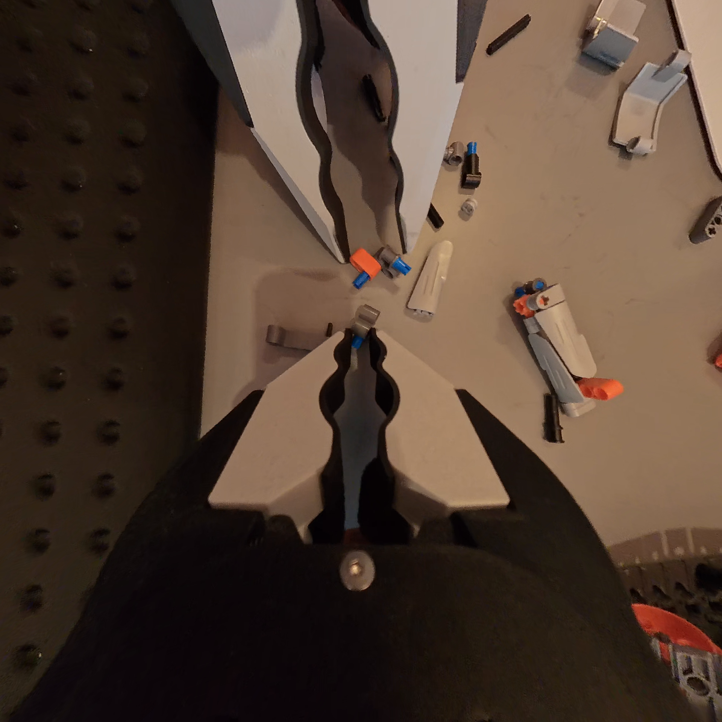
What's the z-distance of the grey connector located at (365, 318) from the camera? It's 15.0 centimeters away.
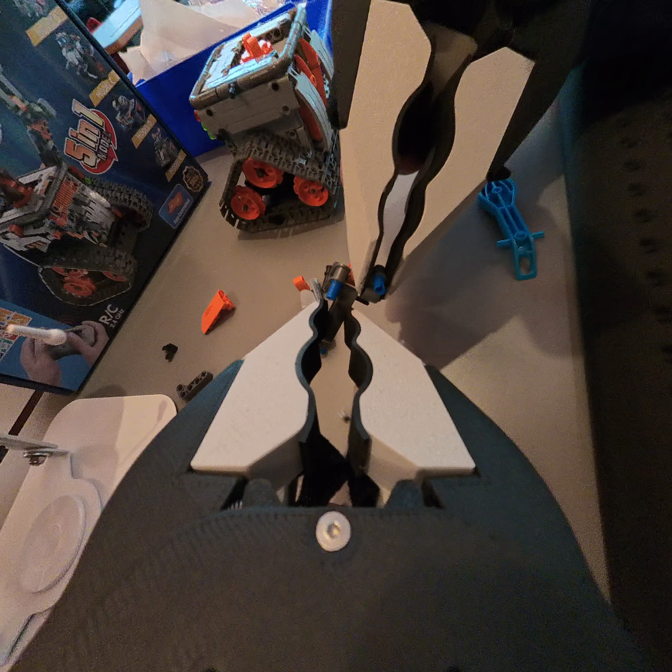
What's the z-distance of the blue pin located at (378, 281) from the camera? It's 12.6 centimeters away.
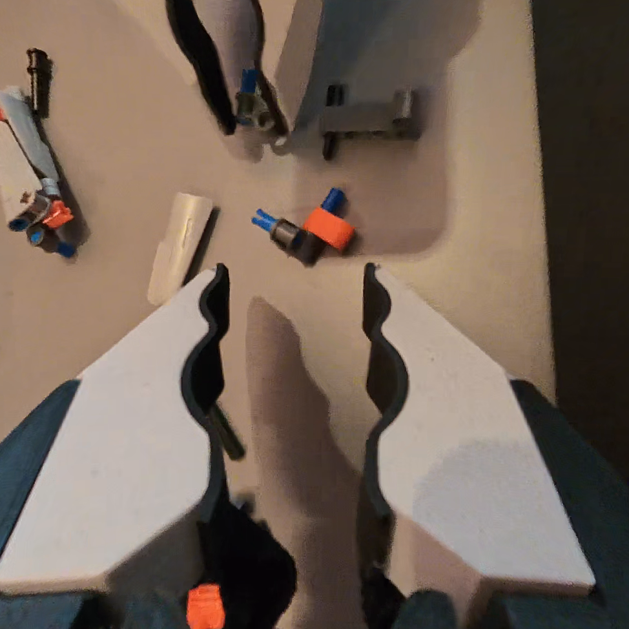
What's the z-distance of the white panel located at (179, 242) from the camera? It's 17.2 centimeters away.
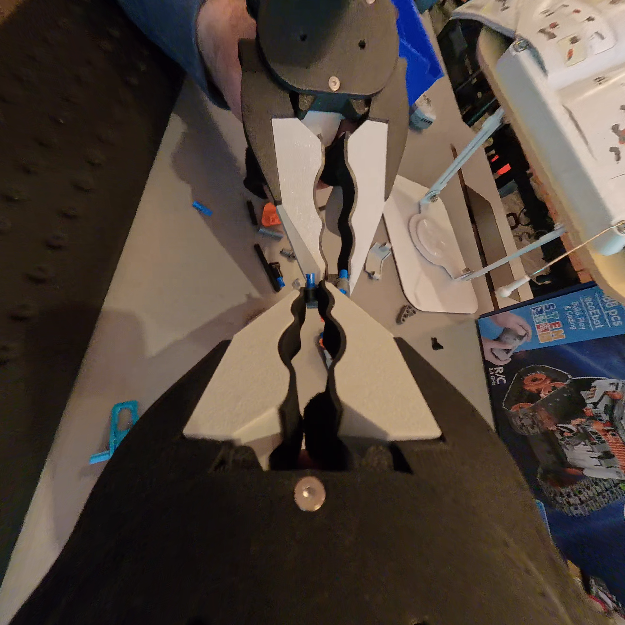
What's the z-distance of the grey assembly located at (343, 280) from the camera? It's 15.6 centimeters away.
